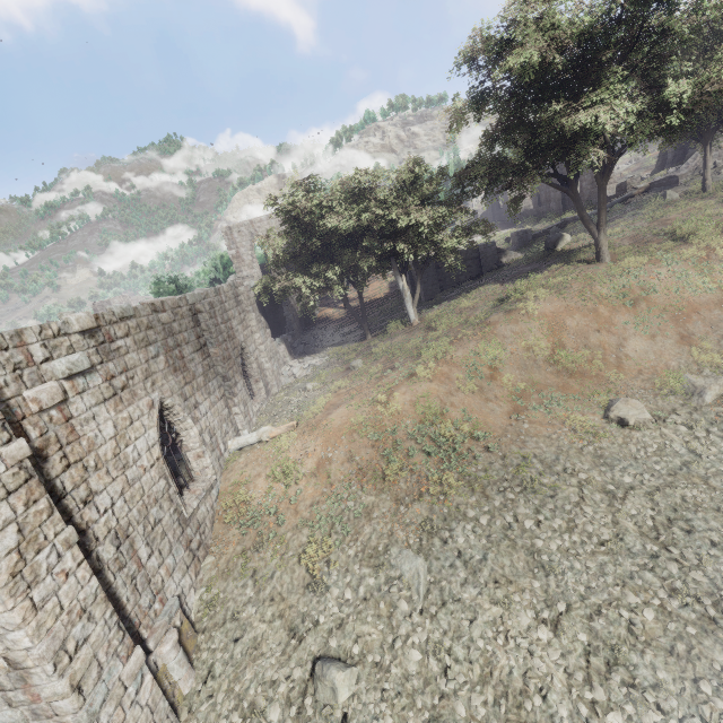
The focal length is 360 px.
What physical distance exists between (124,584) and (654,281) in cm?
2054

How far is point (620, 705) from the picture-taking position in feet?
20.4

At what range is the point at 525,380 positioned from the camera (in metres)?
13.9

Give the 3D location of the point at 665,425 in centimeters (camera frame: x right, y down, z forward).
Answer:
(946, 198, 1123)

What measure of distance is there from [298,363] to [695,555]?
19.4m

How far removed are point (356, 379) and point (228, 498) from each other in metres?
7.16

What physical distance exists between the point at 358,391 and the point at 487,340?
5.68m

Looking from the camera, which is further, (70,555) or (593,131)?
(593,131)

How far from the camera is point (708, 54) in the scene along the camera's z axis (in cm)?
1800

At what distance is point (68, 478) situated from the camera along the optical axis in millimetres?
7066

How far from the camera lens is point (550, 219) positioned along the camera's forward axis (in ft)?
132

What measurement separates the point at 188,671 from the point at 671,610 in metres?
10.4

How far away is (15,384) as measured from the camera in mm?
6562

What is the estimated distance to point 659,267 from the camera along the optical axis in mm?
15672

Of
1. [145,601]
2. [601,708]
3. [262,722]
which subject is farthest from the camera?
[145,601]

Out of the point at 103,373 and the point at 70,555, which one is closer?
the point at 70,555

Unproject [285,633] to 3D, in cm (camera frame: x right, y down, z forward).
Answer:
(-180, 641, 852)

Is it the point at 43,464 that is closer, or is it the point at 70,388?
the point at 43,464

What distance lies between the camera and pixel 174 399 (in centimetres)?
1105

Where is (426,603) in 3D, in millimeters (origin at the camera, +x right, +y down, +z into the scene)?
(1480, 5520, 8234)

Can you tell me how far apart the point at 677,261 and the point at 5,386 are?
2232 centimetres

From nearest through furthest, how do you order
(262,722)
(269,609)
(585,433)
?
(262,722) < (269,609) < (585,433)

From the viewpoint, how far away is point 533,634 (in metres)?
7.30
